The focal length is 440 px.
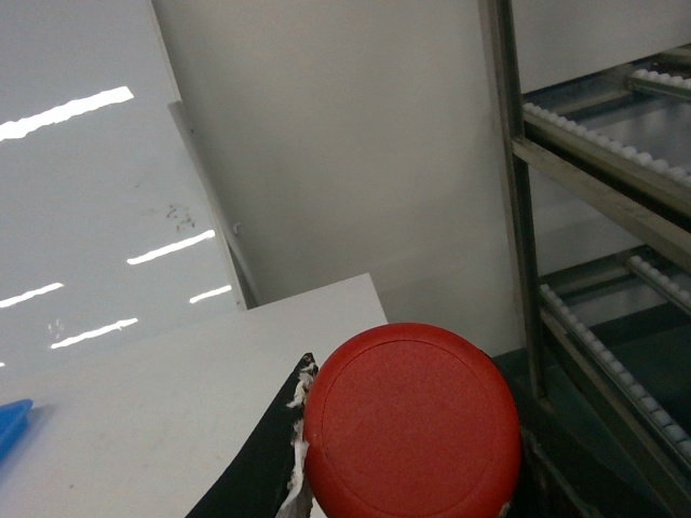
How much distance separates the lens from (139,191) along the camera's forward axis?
0.855 m

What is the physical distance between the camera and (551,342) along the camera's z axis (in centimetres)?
117.9

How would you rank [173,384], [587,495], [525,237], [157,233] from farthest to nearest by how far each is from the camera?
[525,237], [157,233], [173,384], [587,495]

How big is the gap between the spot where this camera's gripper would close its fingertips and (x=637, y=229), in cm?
67.7

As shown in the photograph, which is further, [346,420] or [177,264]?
[177,264]

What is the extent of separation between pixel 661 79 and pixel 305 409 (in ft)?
4.193

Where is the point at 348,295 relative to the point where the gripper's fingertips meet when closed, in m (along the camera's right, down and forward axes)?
(-0.020, 0.021, 0.689)

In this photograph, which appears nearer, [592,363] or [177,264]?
[177,264]

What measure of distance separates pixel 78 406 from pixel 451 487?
82.5 cm

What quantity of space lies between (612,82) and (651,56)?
111 mm

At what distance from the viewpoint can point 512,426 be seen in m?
0.071

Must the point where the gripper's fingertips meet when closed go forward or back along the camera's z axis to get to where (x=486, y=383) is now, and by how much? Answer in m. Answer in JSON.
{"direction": "back", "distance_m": 0.027}

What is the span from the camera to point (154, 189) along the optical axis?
85.6 centimetres

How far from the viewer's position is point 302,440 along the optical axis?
0.238 ft

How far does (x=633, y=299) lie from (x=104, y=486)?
143.7cm

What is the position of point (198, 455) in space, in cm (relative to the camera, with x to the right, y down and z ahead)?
(-19.6, 23.3, 54.9)

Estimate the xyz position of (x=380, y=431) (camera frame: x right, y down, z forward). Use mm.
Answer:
(4, 26, 71)

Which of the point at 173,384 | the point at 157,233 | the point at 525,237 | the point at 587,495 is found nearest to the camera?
the point at 587,495

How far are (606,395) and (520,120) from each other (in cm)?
63.6

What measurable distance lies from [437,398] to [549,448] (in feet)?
0.059

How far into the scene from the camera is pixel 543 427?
7.0 cm

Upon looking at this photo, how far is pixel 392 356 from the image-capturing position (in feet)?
0.252

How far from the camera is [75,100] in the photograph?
0.834 metres

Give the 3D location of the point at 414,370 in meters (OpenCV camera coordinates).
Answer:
(0.010, 0.017, 0.075)

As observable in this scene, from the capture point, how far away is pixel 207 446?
0.559m

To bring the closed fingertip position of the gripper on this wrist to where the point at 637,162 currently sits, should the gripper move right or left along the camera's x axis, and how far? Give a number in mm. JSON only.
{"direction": "right", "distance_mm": 467}

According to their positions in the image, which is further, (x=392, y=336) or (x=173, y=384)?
(x=173, y=384)
